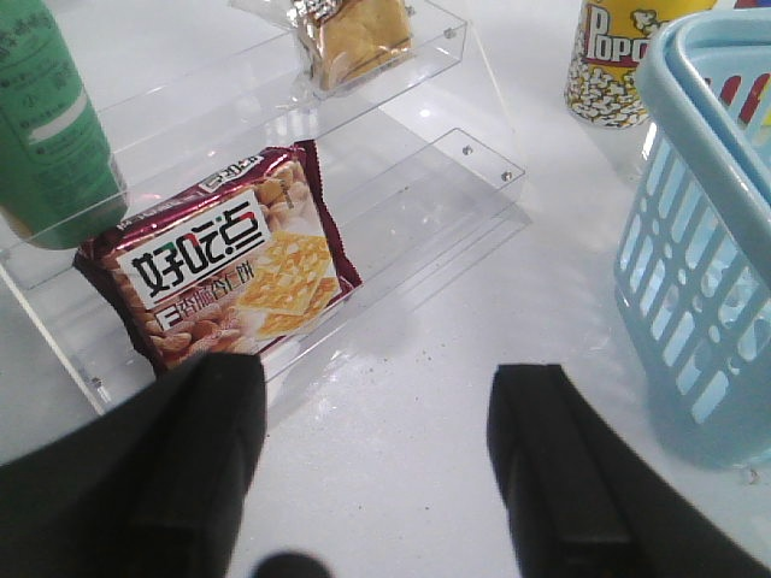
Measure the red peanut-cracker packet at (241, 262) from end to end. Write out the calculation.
Actual span ≈ 13.6 cm
Edges: (124, 323), (330, 216)
Apparent span = √((330 − 124)² + (323 − 216)²) = 232 px
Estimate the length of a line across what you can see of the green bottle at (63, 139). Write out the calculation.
Actual span ≈ 10.6 cm
Edges: (63, 39), (63, 248)
Apparent span = 248 − 39 = 209 px
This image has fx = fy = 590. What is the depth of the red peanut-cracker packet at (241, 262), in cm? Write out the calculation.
Distance from the camera = focal length × actual span ÷ apparent span = 590 × 13.6 ÷ 232 = 34.6 cm
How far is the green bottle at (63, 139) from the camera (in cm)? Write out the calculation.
Distance from the camera = focal length × actual span ÷ apparent span = 590 × 10.6 ÷ 209 = 29.9 cm
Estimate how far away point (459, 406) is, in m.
0.38
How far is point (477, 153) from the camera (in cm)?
53.8
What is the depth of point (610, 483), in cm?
7.9
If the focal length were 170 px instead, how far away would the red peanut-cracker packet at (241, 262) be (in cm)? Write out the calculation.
Distance from the camera = focal length × actual span ÷ apparent span = 170 × 13.6 ÷ 232 = 10.0 cm
